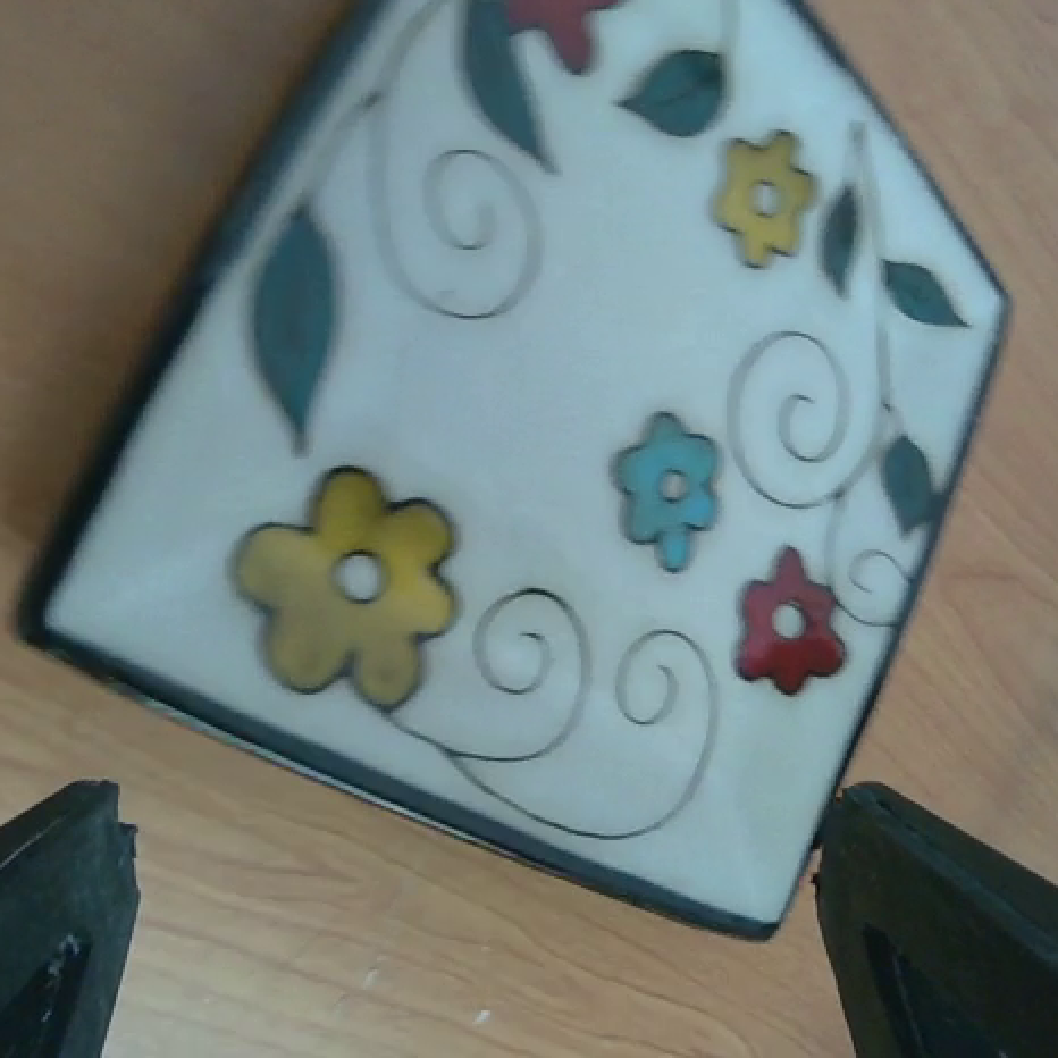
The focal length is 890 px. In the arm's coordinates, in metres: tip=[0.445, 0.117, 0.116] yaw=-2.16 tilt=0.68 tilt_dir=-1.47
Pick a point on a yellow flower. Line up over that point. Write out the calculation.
Yellow flower: pixel (348, 586)
Where the gripper would land: (252, 701)
Gap right in the image ≈ 0.021 m
Gap up in the image ≈ 0.019 m
Image right, in the arm's axes = (cos(yaw), sin(yaw)) = (cos(-2.16), sin(-2.16)) = (-0.556, -0.831)
Image up, in the arm's axes = (-sin(yaw), cos(yaw)) = (0.831, -0.556)
Move = gap right * image right + gap up * image up = 0.021 * (-0.556, -0.831) + 0.019 * (0.831, -0.556) = (0.004, -0.028) m
Goal = tip + move = (0.445, 0.117) + (0.004, -0.028) = (0.449, 0.089) m
Length of the move = sqrt(0.004^2 + (-0.028)^2) = 0.028 m
Already lined up (within 0.02 m)? 0.028 >= 0.02, so no
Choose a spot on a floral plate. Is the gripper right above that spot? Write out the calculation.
Floral plate: pixel (514, 496)
Where the gripper would land: (252, 701)
Gap right in the image ≈ 0.061 m
Gap up in the image ≈ 0.037 m
Image right, in the arm's axes = (cos(yaw), sin(yaw)) = (cos(-2.16), sin(-2.16)) = (-0.556, -0.831)
Image up, in the arm's axes = (-sin(yaw), cos(yaw)) = (0.831, -0.556)
Move = gap right * image right + gap up * image up = 0.061 * (-0.556, -0.831) + 0.037 * (0.831, -0.556) = (-0.003, -0.071) m
Goal = tip + move = (0.445, 0.117) + (-0.003, -0.071) = (0.442, 0.046) m
Length of the move = sqrt((-0.003)^2 + (-0.071)^2) = 0.071 m
Lined up (within 0.02 m)? 0.071 >= 0.02, so no
